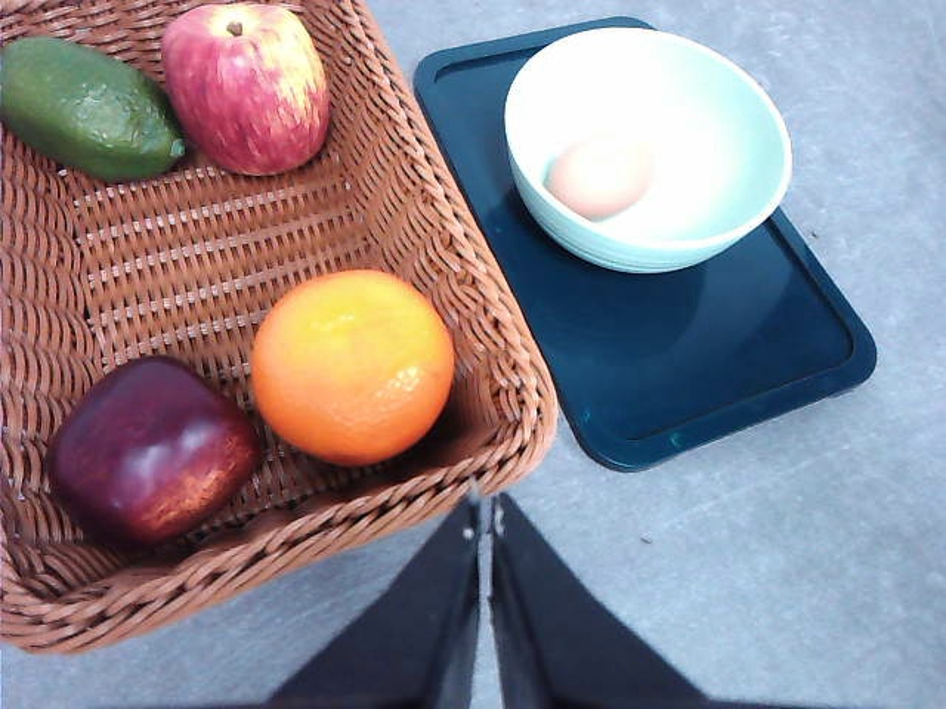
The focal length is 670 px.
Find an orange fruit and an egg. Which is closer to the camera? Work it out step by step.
Orange fruit: at (352, 347), depth ≈ 24.2 cm
Egg: at (602, 173), depth ≈ 37.1 cm
Comparison: 24.2 < 37.1
Answer: orange fruit
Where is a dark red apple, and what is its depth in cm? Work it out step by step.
Pixel: (152, 451)
Edges: (87, 394), (207, 514)
Apparent span = sqrt((207 - 87)^2 + (514 - 394)^2) = 170 px
Physical span ≈ 5.7 cm
Depth = focal length * physical span / apparent span = 670 * 5.7 / 170 = 22.5 cm
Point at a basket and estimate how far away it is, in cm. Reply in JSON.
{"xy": [169, 265], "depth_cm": 31.5}
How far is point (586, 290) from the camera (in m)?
0.346
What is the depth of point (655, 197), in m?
0.373
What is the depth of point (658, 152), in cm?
38.1
